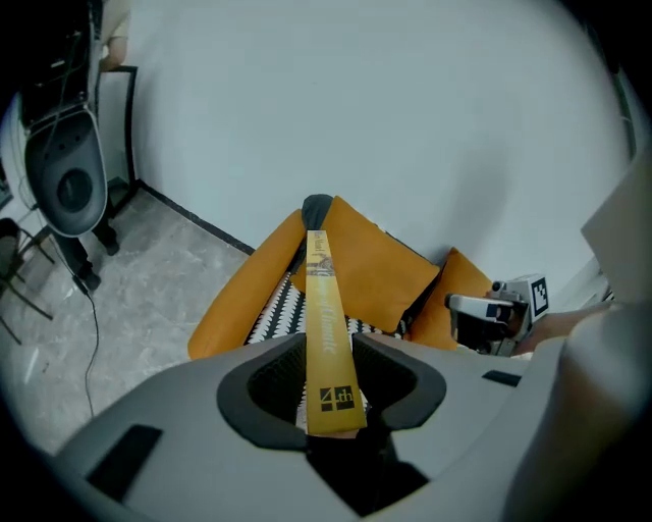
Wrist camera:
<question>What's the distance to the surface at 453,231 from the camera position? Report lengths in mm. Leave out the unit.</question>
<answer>603</answer>
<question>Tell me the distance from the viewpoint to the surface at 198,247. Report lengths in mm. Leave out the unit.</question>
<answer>796</answer>
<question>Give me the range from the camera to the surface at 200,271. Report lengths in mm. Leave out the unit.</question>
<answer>728</answer>
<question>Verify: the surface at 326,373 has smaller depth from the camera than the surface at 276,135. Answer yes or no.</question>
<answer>Yes.</answer>
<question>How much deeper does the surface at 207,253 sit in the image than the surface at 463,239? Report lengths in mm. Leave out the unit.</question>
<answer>198</answer>
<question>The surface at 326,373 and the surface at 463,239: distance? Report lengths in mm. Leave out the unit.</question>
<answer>868</answer>
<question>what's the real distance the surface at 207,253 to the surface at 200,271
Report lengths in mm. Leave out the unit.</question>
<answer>136</answer>
